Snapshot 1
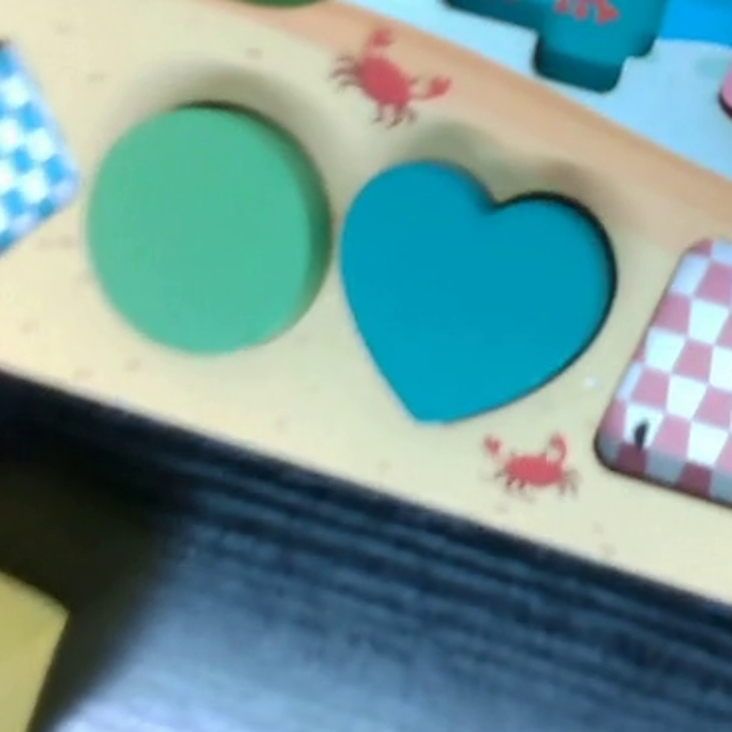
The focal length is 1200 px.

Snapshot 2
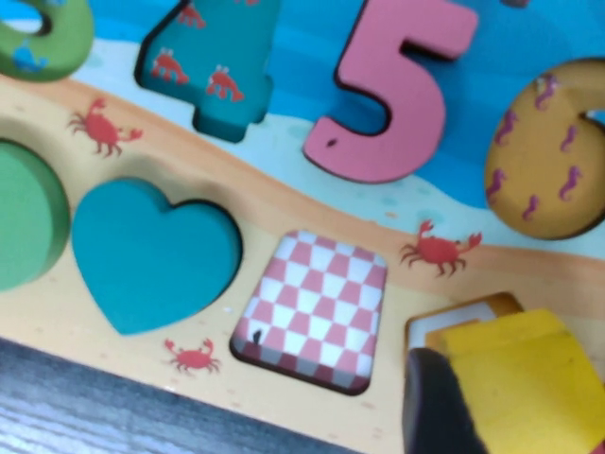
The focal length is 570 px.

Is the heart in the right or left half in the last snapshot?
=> left
